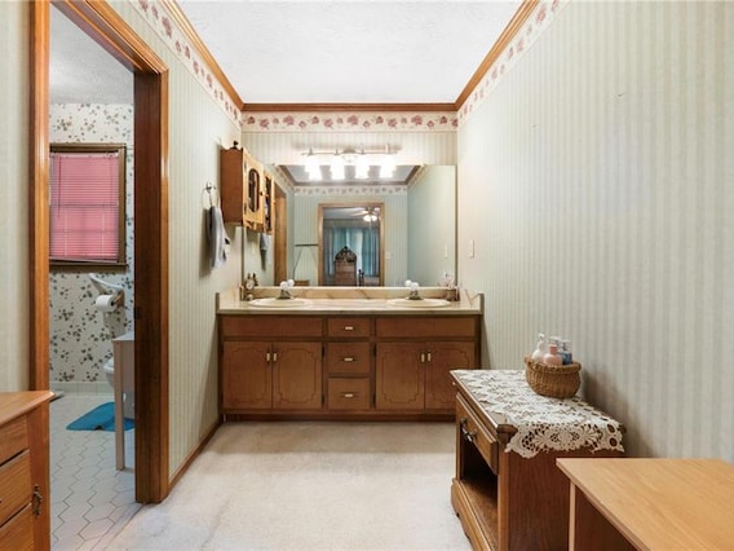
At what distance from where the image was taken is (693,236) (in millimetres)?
1048

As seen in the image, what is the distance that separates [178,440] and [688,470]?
2153 millimetres

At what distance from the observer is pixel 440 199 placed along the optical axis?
3.20m

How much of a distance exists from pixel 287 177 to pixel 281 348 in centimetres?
148

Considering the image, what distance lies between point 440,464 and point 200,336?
1.66 meters

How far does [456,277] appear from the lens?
10.5ft

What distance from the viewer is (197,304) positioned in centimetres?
226

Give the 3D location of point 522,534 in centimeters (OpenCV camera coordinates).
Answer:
(51, 85, 125)

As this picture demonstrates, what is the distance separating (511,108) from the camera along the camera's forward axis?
7.17 feet

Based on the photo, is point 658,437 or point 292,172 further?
point 292,172

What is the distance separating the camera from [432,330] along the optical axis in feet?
8.89

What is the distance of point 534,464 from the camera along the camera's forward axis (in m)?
1.23

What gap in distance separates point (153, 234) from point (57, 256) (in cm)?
211

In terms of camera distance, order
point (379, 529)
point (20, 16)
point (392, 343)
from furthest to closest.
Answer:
point (392, 343) > point (379, 529) > point (20, 16)

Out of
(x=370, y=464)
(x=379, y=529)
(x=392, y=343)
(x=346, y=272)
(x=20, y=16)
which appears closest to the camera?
(x=20, y=16)

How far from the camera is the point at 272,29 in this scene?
6.71 feet

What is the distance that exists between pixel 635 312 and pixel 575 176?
2.03 feet

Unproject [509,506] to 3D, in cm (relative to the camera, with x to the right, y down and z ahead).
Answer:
(47, 76, 124)

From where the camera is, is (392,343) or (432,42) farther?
(392,343)

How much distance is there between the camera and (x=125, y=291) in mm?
3119

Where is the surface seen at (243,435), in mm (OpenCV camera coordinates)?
(-854, 1098, 2537)

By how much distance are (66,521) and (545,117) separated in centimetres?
292

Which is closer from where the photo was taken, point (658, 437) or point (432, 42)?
point (658, 437)
